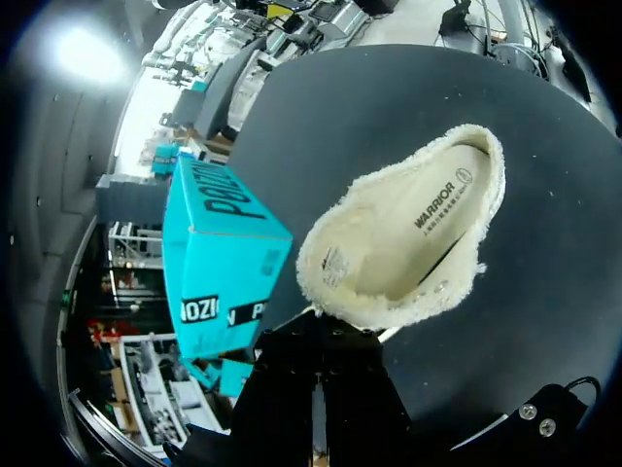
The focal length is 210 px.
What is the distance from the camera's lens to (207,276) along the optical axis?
240mm

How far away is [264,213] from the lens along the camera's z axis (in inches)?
13.44

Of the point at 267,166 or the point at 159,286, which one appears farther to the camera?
the point at 159,286

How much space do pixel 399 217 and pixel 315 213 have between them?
0.540 feet

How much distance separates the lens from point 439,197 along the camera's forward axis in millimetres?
136

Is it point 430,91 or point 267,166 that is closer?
point 430,91

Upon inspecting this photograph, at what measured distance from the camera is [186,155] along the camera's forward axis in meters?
1.062

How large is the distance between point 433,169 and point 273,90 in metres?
0.485

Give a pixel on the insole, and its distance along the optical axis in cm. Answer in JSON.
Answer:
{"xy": [428, 210], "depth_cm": 13.7}

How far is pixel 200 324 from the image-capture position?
27.2 centimetres

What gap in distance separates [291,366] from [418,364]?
182mm

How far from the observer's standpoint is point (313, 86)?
319mm

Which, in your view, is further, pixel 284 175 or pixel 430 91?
pixel 284 175

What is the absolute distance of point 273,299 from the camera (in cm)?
34.1

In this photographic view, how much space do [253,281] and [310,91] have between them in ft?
1.178

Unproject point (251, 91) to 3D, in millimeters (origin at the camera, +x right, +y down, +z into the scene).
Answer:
(-956, -2143, 2322)

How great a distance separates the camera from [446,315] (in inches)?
6.39

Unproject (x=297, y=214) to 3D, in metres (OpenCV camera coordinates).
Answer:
(-0.029, -0.038, 0.313)
